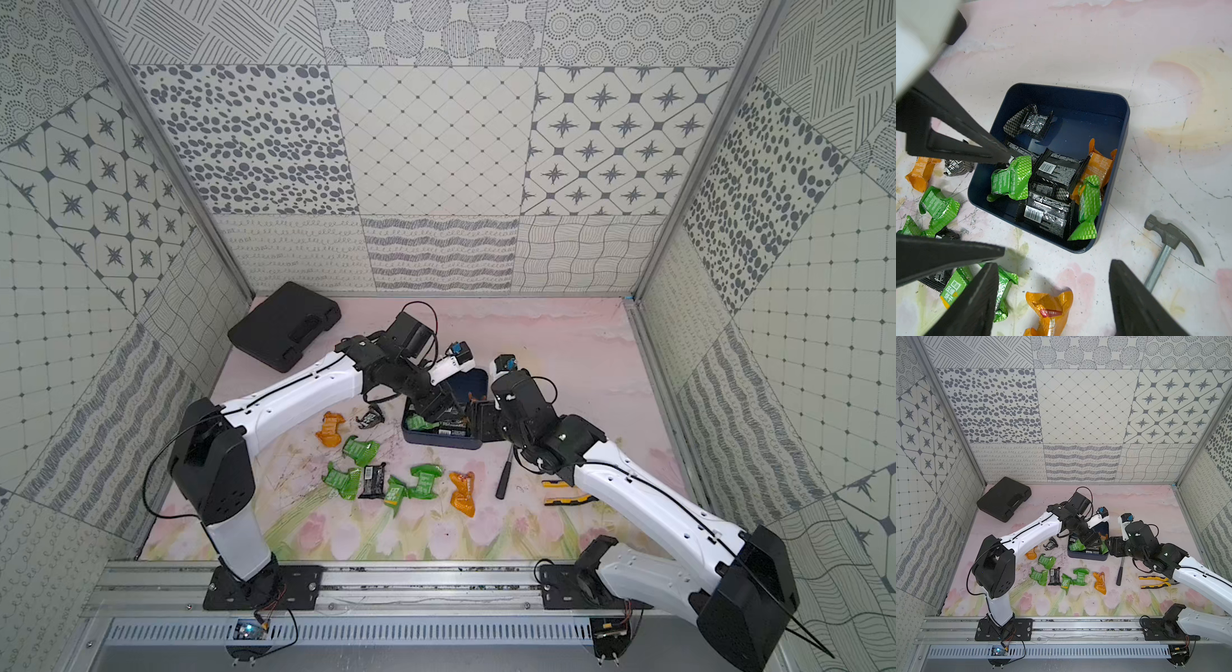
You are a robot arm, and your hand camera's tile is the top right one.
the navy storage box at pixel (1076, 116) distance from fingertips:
25.0 cm
